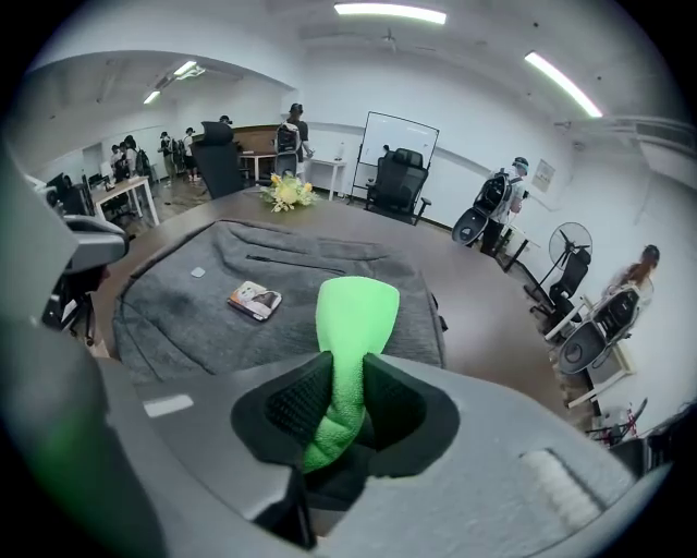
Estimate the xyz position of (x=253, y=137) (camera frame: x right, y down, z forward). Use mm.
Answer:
(-2253, -3155, 2874)

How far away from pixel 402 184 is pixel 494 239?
1190 millimetres

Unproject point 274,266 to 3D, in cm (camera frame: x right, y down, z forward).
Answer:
(-11.3, -1.0, 23.6)

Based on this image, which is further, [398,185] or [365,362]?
[398,185]

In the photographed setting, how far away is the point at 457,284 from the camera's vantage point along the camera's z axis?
14.51 inches

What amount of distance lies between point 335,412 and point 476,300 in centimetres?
39.8

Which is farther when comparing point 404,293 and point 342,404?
point 404,293

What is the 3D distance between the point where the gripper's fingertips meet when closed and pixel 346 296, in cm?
3.8

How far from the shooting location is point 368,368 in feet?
0.285

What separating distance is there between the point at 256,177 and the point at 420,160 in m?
3.311

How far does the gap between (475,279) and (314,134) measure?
3.747m

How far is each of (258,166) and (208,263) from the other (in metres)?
4.053

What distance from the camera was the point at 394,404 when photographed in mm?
67

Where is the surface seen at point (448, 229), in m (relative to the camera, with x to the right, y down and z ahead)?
(2.034, -0.902, 3.064)

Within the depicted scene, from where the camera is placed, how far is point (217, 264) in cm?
23.8

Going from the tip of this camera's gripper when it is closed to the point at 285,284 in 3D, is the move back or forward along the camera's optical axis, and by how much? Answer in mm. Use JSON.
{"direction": "forward", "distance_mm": 109}

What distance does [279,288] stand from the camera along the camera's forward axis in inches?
8.39

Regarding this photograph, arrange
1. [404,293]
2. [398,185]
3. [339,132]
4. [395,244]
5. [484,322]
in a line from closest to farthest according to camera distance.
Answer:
[404,293] < [484,322] < [395,244] < [398,185] < [339,132]

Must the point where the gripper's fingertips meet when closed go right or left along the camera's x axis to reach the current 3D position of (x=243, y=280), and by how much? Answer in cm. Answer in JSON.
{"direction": "left", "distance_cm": 15.4}

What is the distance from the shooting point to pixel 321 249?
277mm

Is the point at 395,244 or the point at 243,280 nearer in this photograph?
the point at 243,280

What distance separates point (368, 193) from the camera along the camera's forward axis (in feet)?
5.102

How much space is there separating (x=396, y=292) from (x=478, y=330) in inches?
10.43

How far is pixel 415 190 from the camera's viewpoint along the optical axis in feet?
5.310

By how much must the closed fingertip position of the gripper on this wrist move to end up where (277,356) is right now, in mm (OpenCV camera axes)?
(-62, 27, 33)

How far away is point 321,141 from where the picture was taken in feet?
8.994

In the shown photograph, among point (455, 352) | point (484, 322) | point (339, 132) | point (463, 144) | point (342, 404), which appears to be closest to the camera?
point (342, 404)
